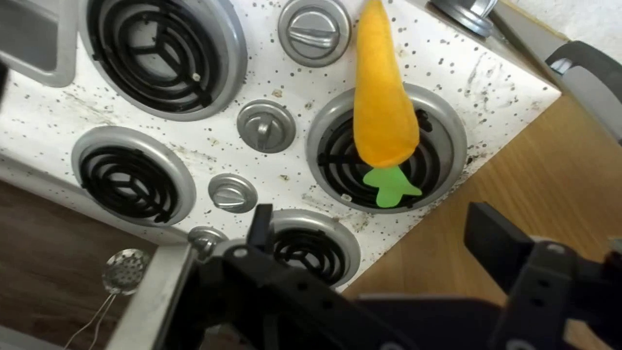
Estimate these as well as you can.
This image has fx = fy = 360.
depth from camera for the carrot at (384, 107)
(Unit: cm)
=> 23.4
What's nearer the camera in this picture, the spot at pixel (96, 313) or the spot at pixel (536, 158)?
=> spot at pixel (536, 158)
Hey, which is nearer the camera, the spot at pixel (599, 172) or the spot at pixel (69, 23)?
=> spot at pixel (599, 172)
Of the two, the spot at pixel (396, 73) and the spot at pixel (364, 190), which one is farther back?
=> spot at pixel (364, 190)
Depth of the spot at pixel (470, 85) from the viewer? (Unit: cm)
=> 25.7
